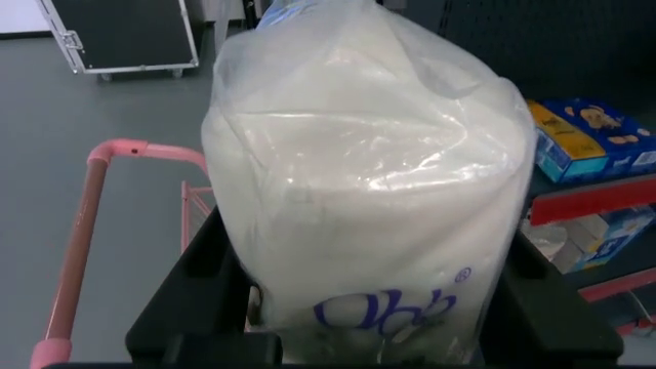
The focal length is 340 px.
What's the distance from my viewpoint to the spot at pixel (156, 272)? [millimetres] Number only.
1388
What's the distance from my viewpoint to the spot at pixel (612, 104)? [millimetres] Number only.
646
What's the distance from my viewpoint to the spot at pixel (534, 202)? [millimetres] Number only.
452
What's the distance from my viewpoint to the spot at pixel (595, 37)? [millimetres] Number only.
646
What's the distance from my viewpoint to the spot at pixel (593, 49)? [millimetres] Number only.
665
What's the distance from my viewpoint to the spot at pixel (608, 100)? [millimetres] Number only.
656
